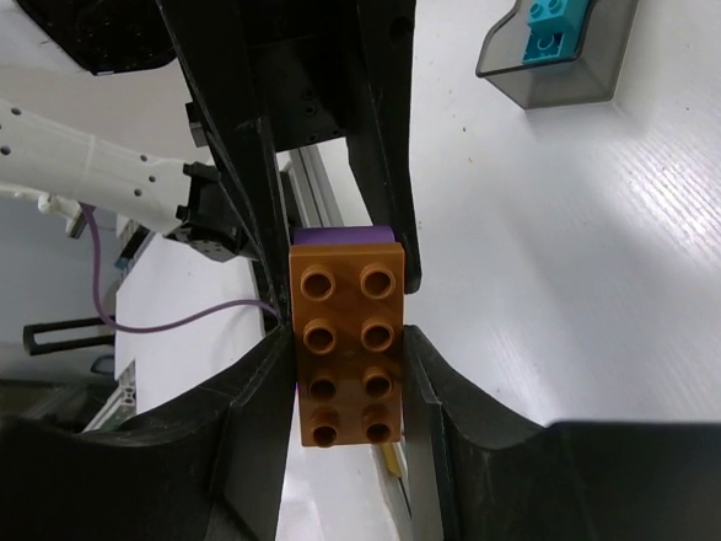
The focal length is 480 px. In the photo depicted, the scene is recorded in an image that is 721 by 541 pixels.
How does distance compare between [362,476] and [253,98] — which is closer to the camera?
[253,98]

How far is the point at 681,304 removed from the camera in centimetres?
27.8

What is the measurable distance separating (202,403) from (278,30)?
0.122 meters

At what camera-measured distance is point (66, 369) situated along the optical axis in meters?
2.311

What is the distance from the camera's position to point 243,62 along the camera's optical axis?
13.5cm

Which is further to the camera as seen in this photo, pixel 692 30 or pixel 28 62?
pixel 692 30

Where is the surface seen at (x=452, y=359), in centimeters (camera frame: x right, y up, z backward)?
(7.4, -7.1, -38.6)

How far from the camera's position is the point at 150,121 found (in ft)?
2.429

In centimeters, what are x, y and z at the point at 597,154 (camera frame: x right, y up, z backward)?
(16.8, 8.2, -33.6)

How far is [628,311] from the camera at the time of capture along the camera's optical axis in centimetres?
29.8

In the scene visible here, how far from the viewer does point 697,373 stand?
0.265 metres

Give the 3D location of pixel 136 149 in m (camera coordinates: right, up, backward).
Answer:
(-0.357, 0.193, -0.771)

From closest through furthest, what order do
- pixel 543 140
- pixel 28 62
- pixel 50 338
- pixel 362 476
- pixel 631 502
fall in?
pixel 631 502
pixel 28 62
pixel 543 140
pixel 362 476
pixel 50 338

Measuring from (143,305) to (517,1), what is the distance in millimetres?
828

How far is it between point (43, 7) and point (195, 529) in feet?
0.788

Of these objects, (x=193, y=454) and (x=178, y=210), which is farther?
(x=178, y=210)

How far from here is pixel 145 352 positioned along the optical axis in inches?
34.15

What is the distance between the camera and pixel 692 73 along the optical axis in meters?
0.303

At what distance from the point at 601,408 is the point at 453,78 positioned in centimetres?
32.1

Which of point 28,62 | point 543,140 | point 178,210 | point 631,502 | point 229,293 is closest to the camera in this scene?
point 631,502

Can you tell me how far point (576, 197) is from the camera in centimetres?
34.1

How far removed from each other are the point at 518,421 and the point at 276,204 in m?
0.102

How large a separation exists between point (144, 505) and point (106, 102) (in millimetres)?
773
